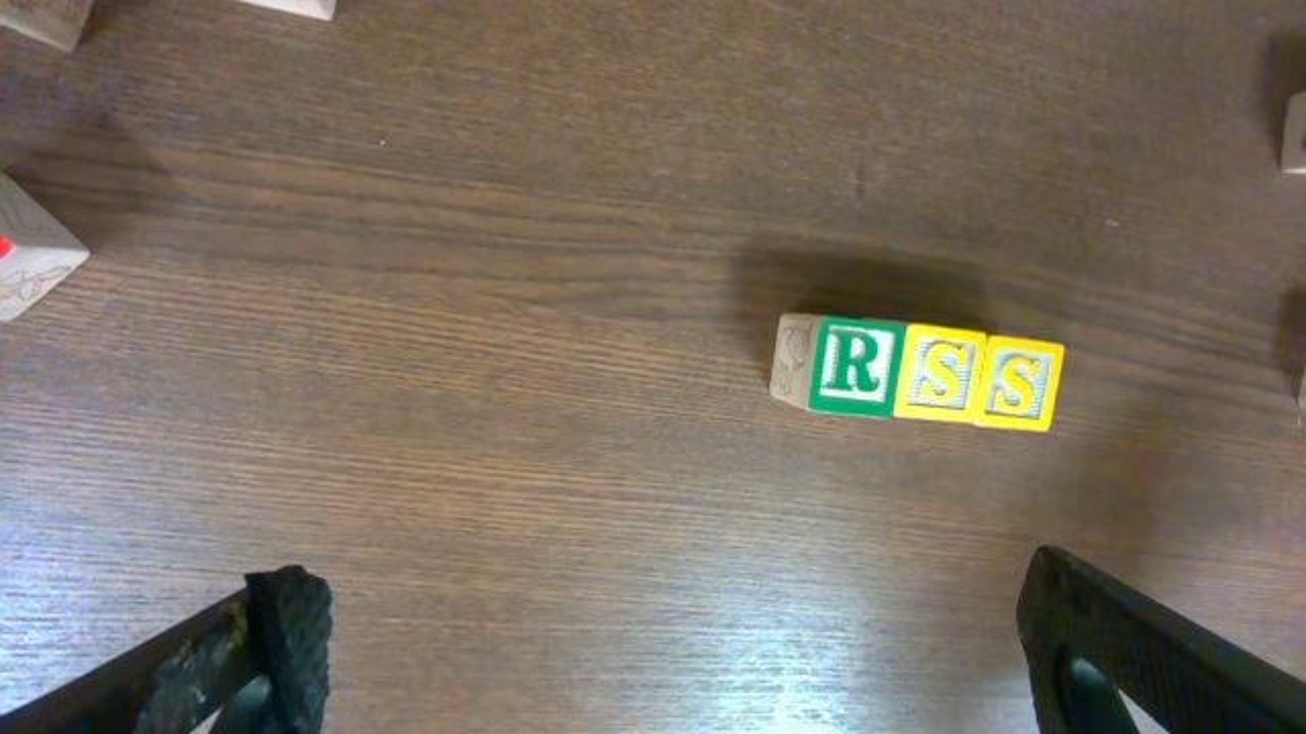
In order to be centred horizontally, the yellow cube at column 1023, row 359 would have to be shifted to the left.
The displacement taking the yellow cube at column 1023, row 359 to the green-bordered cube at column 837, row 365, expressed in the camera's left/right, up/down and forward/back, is 6.6cm left, 0.2cm down and 1.4cm back.
